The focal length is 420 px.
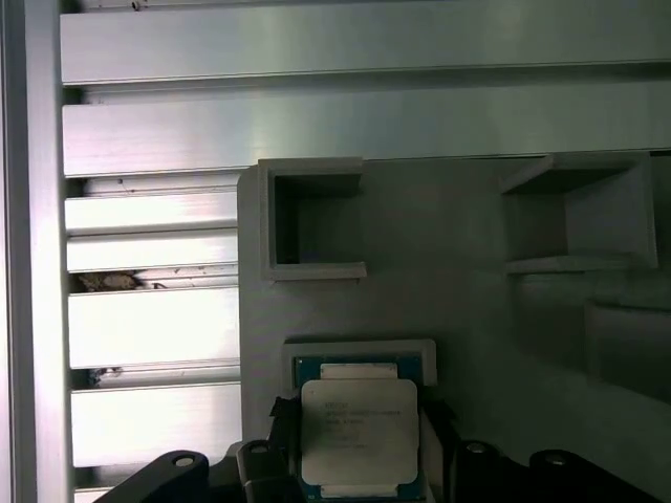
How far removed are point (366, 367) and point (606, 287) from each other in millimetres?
106

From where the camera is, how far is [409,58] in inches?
6.99

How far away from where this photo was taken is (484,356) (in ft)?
0.55

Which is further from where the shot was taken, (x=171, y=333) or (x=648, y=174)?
(x=171, y=333)

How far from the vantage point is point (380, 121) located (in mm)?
176

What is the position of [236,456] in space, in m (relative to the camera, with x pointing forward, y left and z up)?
(0.112, 0.027, -0.054)

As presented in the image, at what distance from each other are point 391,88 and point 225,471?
0.16 metres

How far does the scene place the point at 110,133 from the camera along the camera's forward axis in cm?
17.4

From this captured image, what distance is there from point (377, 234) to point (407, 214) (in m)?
0.01

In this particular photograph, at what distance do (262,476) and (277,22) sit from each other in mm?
173

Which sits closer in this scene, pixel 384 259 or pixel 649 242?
pixel 649 242

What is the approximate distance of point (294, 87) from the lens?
0.18m

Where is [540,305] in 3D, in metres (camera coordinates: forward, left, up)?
(0.169, -0.084, -0.020)

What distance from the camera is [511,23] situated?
0.18 meters

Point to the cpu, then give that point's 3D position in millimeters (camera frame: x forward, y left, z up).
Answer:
(361, 432), at (149, -9, -63)

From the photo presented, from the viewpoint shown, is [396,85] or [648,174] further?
[396,85]

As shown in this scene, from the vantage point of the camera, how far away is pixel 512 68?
17.9cm

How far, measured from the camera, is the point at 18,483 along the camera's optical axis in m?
0.17
